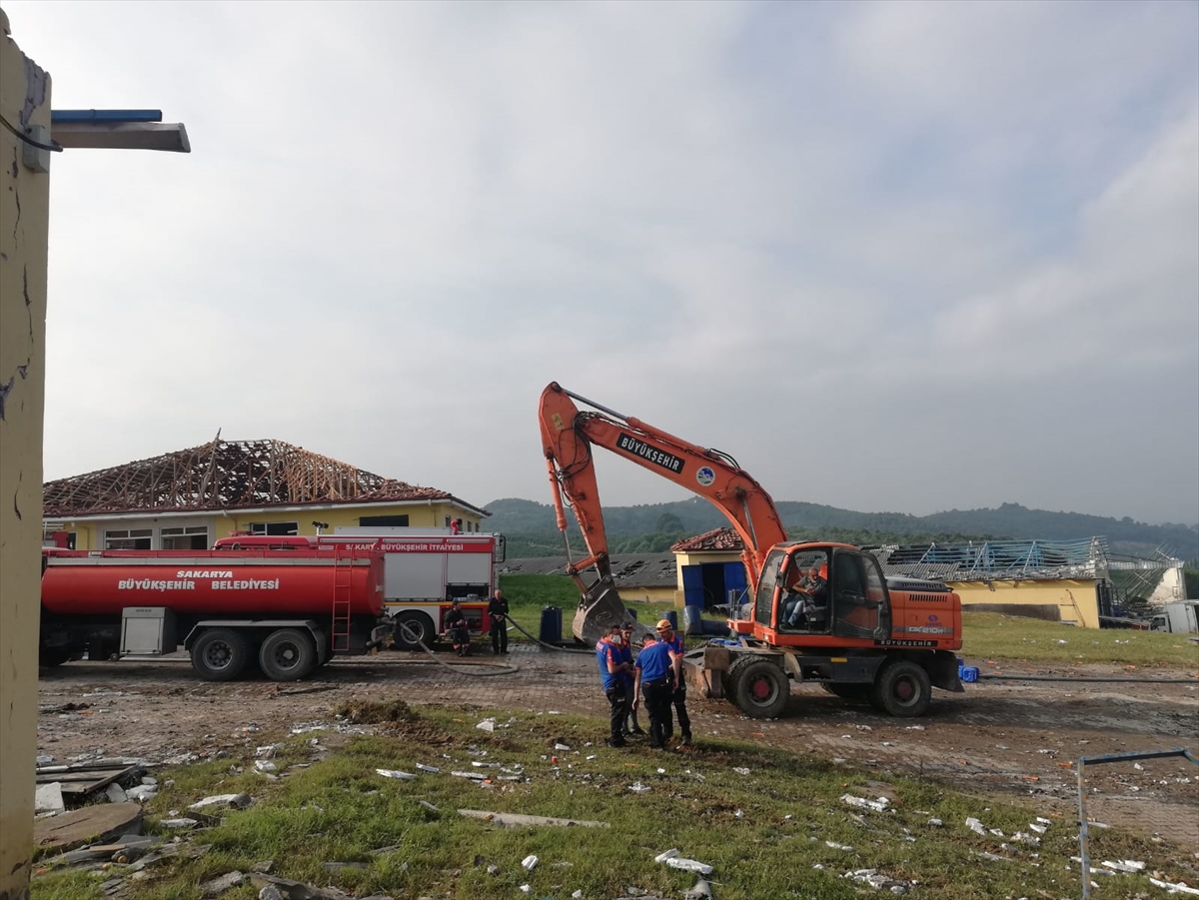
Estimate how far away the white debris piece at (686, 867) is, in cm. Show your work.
Opposite edges: (665, 860), (713, 870)
Real size ≈ 32.0 cm
Apparent size = √((713 − 665)² + (870 − 860)²) = 49 px
Focal length ≈ 850 px
Distance = focal length × real size ÷ apparent size = 850 × 32.0 ÷ 49 = 555.1 cm
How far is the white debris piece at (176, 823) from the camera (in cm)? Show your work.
Opposite edges: (159, 824), (196, 822)
Real size ≈ 25.4 cm
Apparent size = √((196 − 159)² + (824 − 822)²) = 37 px
Distance = focal length × real size ÷ apparent size = 850 × 25.4 ÷ 37 = 583.5 cm
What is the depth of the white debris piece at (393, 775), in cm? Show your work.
Opposite edges: (375, 771), (416, 777)
Real size ≈ 35.7 cm
Apparent size = √((416 − 375)² + (777 − 771)²) = 41 px
Distance = focal length × real size ÷ apparent size = 850 × 35.7 ÷ 41 = 740.1 cm
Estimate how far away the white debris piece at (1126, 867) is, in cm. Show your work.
Opposite edges: (1101, 867), (1146, 866)
Real size ≈ 36.1 cm
Apparent size = √((1146 − 1101)² + (867 − 866)²) = 45 px
Distance = focal length × real size ÷ apparent size = 850 × 36.1 ÷ 45 = 681.9 cm
